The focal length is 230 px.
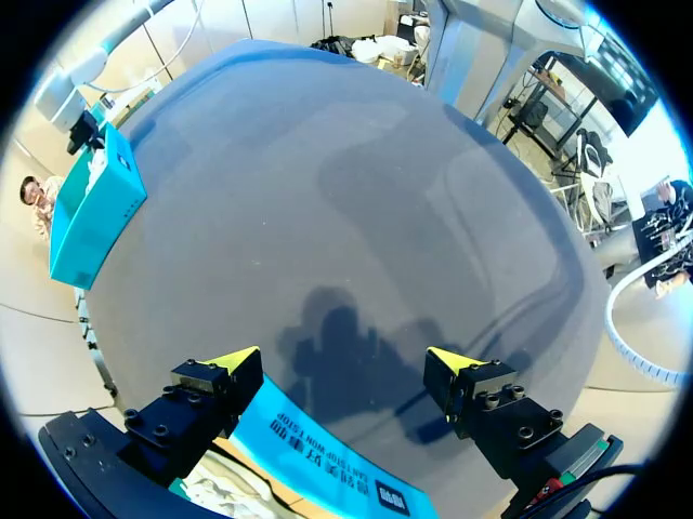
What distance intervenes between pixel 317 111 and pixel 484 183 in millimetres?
352

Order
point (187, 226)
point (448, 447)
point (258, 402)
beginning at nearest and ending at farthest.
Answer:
1. point (258, 402)
2. point (448, 447)
3. point (187, 226)

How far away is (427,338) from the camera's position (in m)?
0.280

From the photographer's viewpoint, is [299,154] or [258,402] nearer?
[258,402]

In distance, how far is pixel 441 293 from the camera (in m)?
0.296

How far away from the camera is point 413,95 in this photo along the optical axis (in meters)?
0.407

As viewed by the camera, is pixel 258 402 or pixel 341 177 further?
pixel 341 177

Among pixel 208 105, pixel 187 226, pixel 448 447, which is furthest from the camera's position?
pixel 208 105

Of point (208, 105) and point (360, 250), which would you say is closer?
point (360, 250)

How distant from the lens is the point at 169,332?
10.85 inches

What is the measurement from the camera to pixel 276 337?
28.0 centimetres

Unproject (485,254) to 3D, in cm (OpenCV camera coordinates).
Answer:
(22.1, -1.6, 31.1)

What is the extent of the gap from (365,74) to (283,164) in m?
0.364

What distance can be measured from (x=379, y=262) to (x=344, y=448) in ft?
0.858

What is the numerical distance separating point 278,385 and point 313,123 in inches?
17.47

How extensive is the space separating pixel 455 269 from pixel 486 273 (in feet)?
0.191

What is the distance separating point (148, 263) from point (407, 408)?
48.5 centimetres

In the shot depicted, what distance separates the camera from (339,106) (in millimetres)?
390

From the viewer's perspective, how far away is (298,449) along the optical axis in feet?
0.552

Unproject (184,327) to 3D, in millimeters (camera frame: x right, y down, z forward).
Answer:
(-245, 95, 279)

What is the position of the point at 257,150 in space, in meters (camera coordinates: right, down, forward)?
(-0.159, -0.208, 0.359)

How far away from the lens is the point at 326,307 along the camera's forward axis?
0.291m

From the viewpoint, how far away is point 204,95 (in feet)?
1.415
